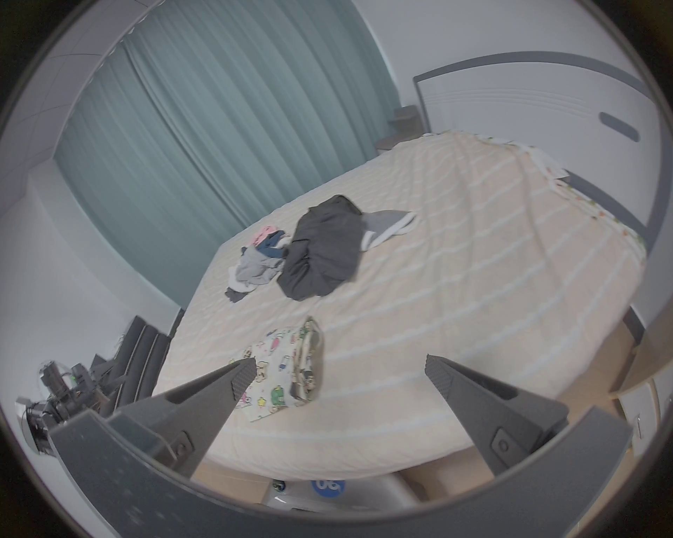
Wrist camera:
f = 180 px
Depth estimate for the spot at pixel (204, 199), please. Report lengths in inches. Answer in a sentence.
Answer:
The spot at pixel (204, 199) appears at a camera distance of 53.9in.
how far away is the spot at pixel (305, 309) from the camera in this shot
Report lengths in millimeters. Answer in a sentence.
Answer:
The camera is separated from the spot at pixel (305, 309) by 492mm.
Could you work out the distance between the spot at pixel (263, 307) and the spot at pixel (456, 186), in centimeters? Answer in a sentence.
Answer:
The spot at pixel (456, 186) lies at a distance from the spot at pixel (263, 307) of about 76.3cm.
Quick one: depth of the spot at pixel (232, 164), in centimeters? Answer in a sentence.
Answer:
From the viewpoint of this photo, the spot at pixel (232, 164) is 125.5cm away.
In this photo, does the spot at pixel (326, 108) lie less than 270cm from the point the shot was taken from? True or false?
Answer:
true
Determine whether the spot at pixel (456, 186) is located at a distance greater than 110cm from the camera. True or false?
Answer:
false
